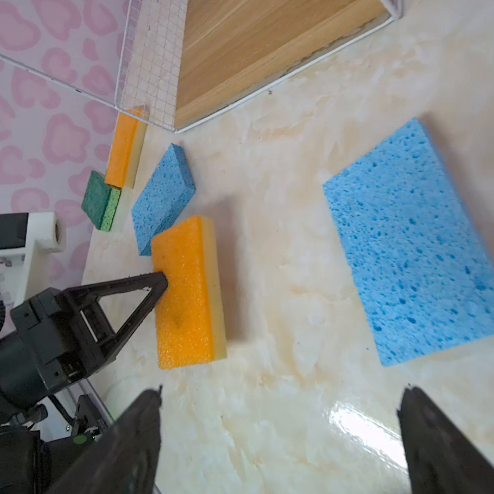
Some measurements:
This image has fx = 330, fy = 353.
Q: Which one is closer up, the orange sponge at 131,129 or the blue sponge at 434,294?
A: The blue sponge is nearer.
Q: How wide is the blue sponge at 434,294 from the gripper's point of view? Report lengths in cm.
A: Maybe 7.3 centimeters.
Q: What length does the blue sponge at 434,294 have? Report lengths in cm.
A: It measures roughly 11.7 centimeters.
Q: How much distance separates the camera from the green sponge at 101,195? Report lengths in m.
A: Approximately 0.551 meters.
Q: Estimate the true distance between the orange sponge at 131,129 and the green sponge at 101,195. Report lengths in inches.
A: roughly 4.7 inches
